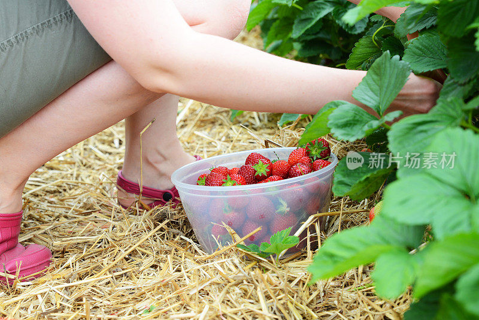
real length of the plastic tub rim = 24.7 cm.
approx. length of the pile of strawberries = 21.2 cm.
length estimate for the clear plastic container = 21.4 cm.
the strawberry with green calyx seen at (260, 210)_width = 3.8 cm.
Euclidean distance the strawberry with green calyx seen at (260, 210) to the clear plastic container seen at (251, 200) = 1.9 cm.
